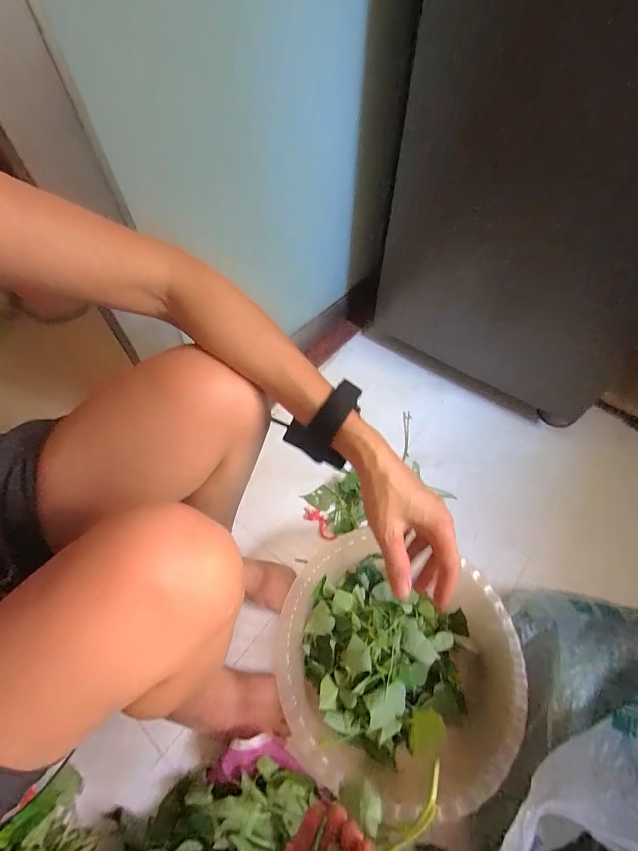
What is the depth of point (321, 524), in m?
0.68
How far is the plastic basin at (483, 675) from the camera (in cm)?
51.4
